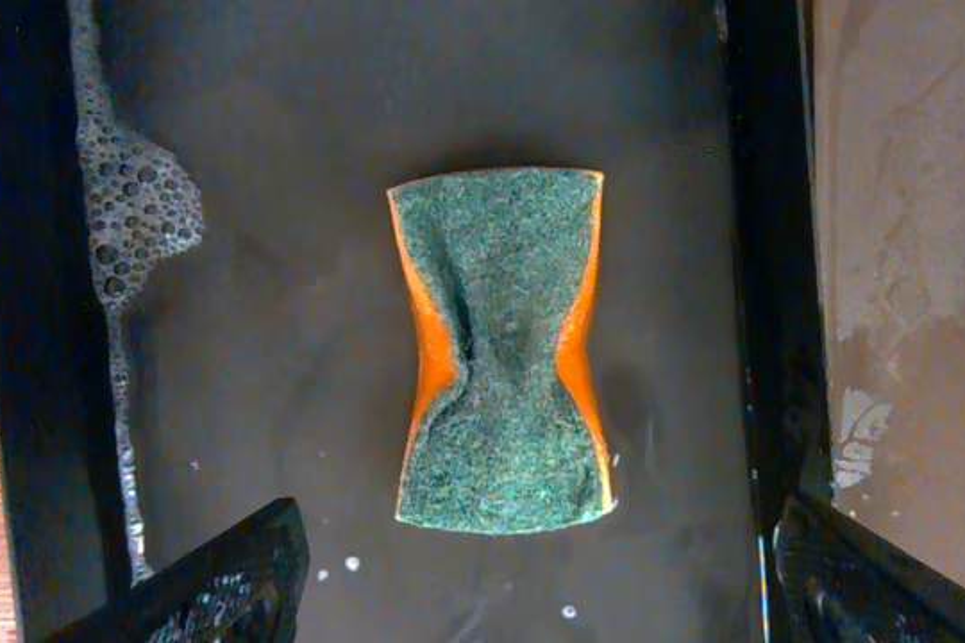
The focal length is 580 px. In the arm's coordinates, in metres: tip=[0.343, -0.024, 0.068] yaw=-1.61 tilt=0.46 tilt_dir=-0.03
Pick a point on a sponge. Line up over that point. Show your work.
Sponge: pixel (506, 349)
Where the gripper would land: (543, 461)
Gap right in the image ~ -0.010 m
Gap up in the image ~ 0.027 m
Image right, in the arm's axes = (cos(yaw), sin(yaw)) = (cos(-1.61), sin(-1.61)) = (-0.039, -0.999)
Image up, in the arm's axes = (-sin(yaw), cos(yaw)) = (0.999, -0.039)
Move = gap right * image right + gap up * image up = -0.010 * (-0.039, -0.999) + 0.027 * (0.999, -0.039) = (0.027, 0.009) m
New position = tip + move = (0.343, -0.024) + (0.027, 0.009) = (0.370, -0.015) m
Length of the move = sqrt(0.027**2 + 0.009**2) = 0.028 m
Lined up to begin with (within 0.02 m)? 0.028 >= 0.02, so no
